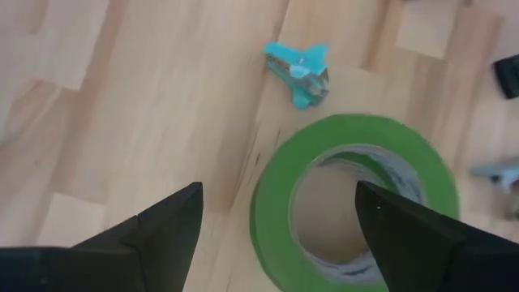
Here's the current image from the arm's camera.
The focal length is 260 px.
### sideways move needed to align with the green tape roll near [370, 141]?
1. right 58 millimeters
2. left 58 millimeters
1. right 58 millimeters

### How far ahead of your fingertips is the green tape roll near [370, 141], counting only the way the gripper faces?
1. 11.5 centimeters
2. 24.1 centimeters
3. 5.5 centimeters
3. 5.5 centimeters

